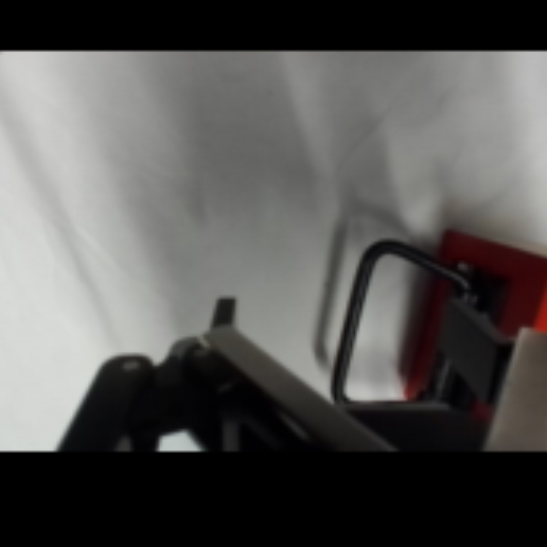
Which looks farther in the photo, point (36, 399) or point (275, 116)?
point (36, 399)

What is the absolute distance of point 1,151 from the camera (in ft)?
0.688

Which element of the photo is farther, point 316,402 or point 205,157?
point 205,157

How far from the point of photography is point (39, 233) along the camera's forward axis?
8.80 inches

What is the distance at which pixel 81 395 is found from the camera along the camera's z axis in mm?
254

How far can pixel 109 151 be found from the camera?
0.215m

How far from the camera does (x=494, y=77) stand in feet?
0.733

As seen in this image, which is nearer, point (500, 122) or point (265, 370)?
point (265, 370)

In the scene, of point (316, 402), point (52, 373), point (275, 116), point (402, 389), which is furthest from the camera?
point (402, 389)

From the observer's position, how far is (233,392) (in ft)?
0.306

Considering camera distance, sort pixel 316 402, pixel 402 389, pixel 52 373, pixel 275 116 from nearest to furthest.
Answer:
pixel 316 402 → pixel 275 116 → pixel 52 373 → pixel 402 389

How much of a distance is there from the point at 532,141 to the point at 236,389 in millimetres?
244

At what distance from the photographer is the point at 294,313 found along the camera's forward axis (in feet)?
0.825

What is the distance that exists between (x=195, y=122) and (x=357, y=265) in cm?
13.1

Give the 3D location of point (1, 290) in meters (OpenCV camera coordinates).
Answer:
(-0.166, 0.011, 0.230)

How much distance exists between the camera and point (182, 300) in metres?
0.243

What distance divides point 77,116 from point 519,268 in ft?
0.813

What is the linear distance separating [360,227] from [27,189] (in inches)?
7.85

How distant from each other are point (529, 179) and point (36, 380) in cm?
33.8

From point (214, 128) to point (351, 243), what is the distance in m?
0.108

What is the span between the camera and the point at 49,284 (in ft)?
0.762

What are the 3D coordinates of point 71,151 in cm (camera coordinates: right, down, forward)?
(-11.5, -7.0, 21.3)

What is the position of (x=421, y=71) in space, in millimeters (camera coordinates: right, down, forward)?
(85, -117, 219)
